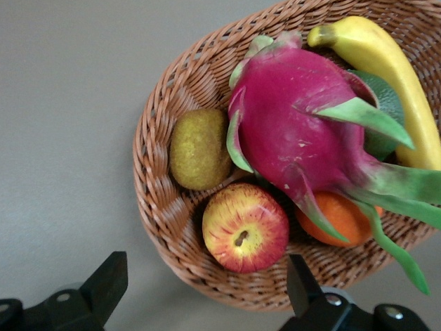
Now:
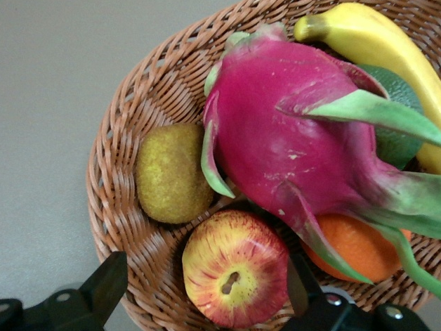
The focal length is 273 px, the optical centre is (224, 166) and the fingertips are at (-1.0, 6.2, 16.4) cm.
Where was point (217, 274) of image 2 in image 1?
[233, 230]
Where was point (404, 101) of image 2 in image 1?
[390, 106]
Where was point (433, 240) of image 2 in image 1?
[399, 218]
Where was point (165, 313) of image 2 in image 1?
[188, 257]
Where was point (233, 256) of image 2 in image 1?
[246, 217]
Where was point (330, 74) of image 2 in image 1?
[335, 82]
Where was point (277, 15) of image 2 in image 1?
[295, 22]
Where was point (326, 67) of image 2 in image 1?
[333, 77]
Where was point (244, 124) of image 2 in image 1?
[265, 116]
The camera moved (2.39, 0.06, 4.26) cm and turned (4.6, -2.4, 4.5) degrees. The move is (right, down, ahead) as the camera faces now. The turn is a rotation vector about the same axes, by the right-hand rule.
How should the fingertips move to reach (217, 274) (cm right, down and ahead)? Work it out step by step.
Match in image 1: (233, 230)
Lens distortion: small
Corrected for the turn = (233, 230) rotated by (-4.6, 2.4, -4.5) degrees = (251, 252)
Parallax in x = 251 - 217 = 34 px
Pixels from centre = 251 - 224 = 27 px
Depth = (focal length * move right - pixels from centre * move ahead) / parallax = (273 * 2.39 - 27 * 4.26) / 34 = (652.47 - 115.02) / 34 = 537.45 / 34 = 15.8 cm
Right of the camera = (x - centre x) * depth / focal length = (217 - 224) * 15.8 / 273 = -0.4 cm
Down from the camera = (y - centre y) * depth / focal length = (274 - 166) * 15.8 / 273 = 6.3 cm
Offset = (right, down, depth) - fingertips = (-0.4, 6.3, 15.8) - (-1.0, 6.2, 16.4) = (0.6, 0.1, -0.6) cm
Between the fingers? yes
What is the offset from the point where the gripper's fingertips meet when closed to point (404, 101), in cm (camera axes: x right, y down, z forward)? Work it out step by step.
Match in image 1: (390, 106)
Lens distortion: small
Corrected for the turn = (390, 106) rotated by (-4.6, 2.4, -4.5) degrees = (399, 114)
Parallax in y = 114 - 101 = 13 px
Pixels from centre = 114 - 166 = -52 px
Depth = (focal length * move down - pixels from centre * move ahead) / parallax = (273 * 0.06 - (-52) * 4.26) / 13 = (16.38 - (-221.52)) / 13 = 237.9 / 13 = 18.3 cm
Right of the camera = (x - centre x) * depth / focal length = (404 - 224) * 18.3 / 273 = 12.1 cm
Down from the camera = (y - centre y) * depth / focal length = (101 - 166) * 18.3 / 273 = -4.4 cm
Offset = (right, down, depth) - fingertips = (12.1, -4.4, 18.3) - (-1.0, 6.2, 16.4) = (13.1, -10.6, 1.9) cm
Between the fingers? no
